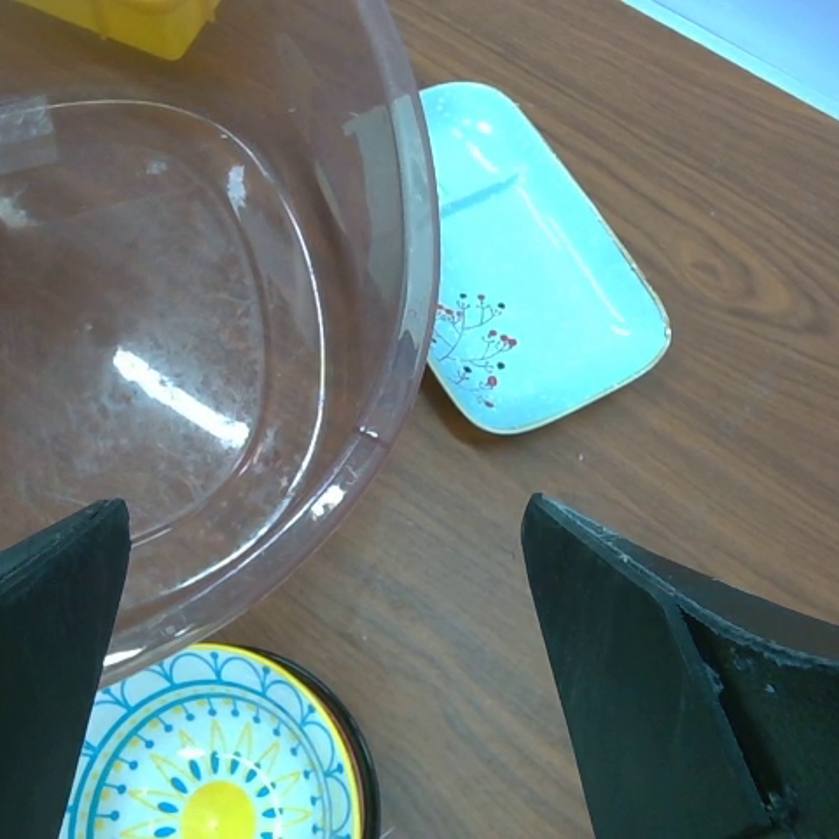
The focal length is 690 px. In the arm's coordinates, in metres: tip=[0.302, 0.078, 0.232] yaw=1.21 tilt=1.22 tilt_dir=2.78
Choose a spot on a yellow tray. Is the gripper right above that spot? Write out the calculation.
Yellow tray: pixel (163, 27)
Going straight down, the gripper lands at: (328, 606)
Offset right in the picture ≈ -0.105 m
Offset up in the picture ≈ 0.361 m
Picture right, in the arm's axes = (cos(yaw), sin(yaw)) = (cos(1.21), sin(1.21)) = (0.353, 0.936)
Picture up, in the arm's axes = (-sin(yaw), cos(yaw)) = (-0.936, 0.353)
Move = offset right × picture right + offset up × picture up = -0.105 × (0.353, 0.936) + 0.361 × (-0.936, 0.353) = (-0.375, 0.029) m
Goal = tip + move = (0.302, 0.078) + (-0.375, 0.029) = (-0.073, 0.107) m
Distance to move = √((-0.375)² + 0.029²) = 0.376 m
Lined up (within 0.02 m)? 0.376 ≥ 0.02, so no
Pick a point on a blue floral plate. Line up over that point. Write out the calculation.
Blue floral plate: pixel (214, 743)
Going straight down, the gripper lands at: (328, 606)
Offset right in the picture ≈ -0.046 m
Offset up in the picture ≈ -0.060 m
Picture right, in the arm's axes = (cos(yaw), sin(yaw)) = (cos(1.21), sin(1.21)) = (0.353, 0.936)
Picture up, in the arm's axes = (-sin(yaw), cos(yaw)) = (-0.936, 0.353)
Move = offset right × picture right + offset up × picture up = -0.046 × (0.353, 0.936) + (-0.060) × (-0.936, 0.353) = (0.040, -0.064) m
Goal = tip + move = (0.302, 0.078) + (0.040, -0.064) = (0.342, 0.014) m
Distance to move = √(0.040² + (-0.064)²) = 0.075 m
Already lined up (within 0.02 m)? 0.075 ≥ 0.02, so no
